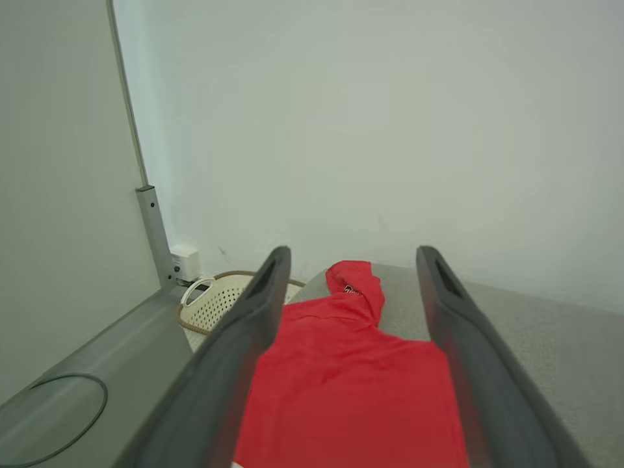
Is the spot at column 283, row 121 nearer to the point the photo was taken from than the small dark tag located at column 352, row 290?
No.
How much distance separates the camera from the spot at column 623, row 121 (cm)? Use a full sentence.
Along the camera's viewing axis, the spot at column 623, row 121 is 40.4 centimetres out.
farther from camera: the spot at column 413, row 294 or the spot at column 94, row 177? Use a full sentence.
Measured from the camera, the farther of the spot at column 413, row 294 and the spot at column 94, row 177 is the spot at column 94, row 177.
How far away from the viewer does the spot at column 36, row 217 sit (cm)? Use a full sentence.
Along the camera's viewing axis, the spot at column 36, row 217 is 61.2 centimetres out.
